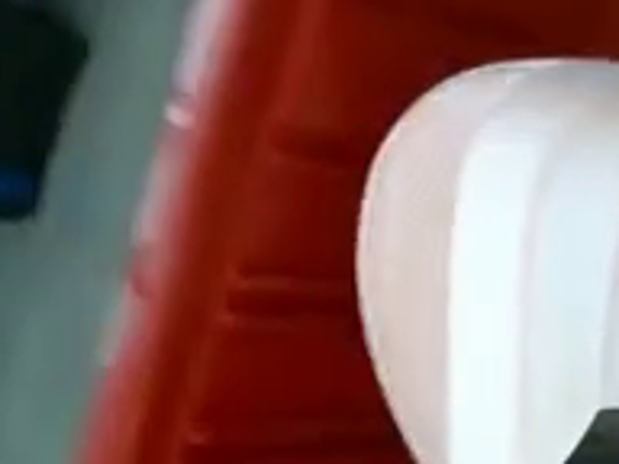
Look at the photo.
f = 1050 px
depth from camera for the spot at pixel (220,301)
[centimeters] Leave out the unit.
21.1
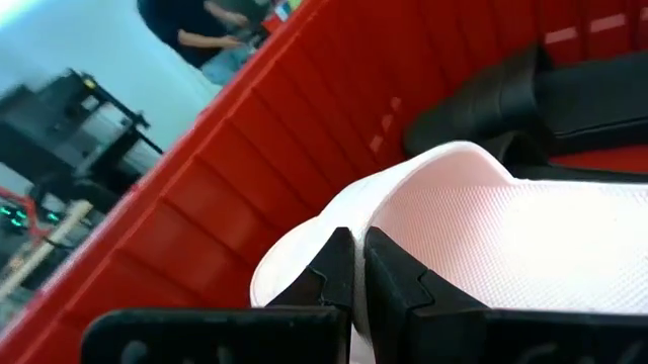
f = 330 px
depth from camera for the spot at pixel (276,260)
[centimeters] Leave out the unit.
18.2
